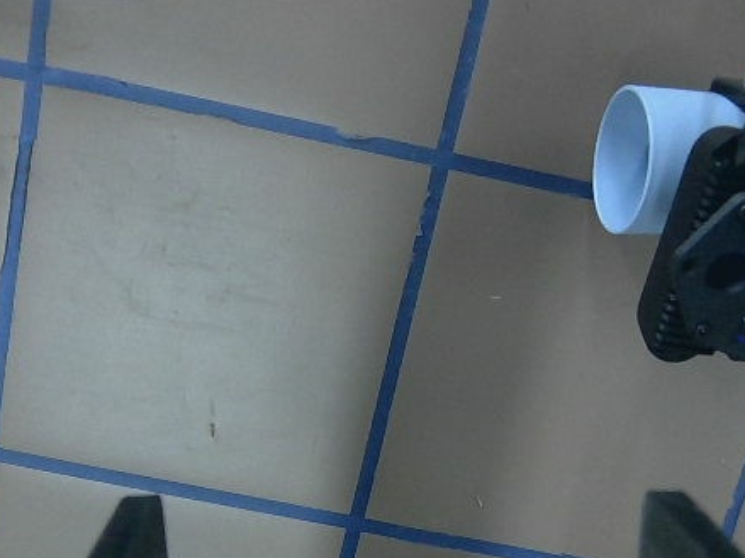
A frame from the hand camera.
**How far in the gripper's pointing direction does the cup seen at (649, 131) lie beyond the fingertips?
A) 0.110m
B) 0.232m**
B

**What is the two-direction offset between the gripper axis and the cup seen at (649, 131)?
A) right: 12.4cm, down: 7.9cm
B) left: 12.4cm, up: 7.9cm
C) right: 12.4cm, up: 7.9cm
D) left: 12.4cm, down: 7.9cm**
C

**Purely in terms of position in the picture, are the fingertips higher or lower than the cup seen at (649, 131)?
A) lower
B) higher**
A

